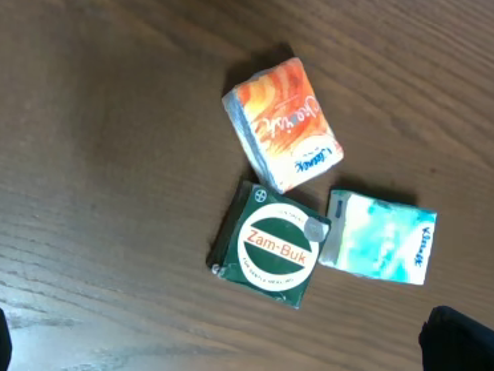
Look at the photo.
The true width of the dark green box at <271, 237> is 66 mm.
Width-wise, the orange pack at <271, 105> comes in at 54 mm.
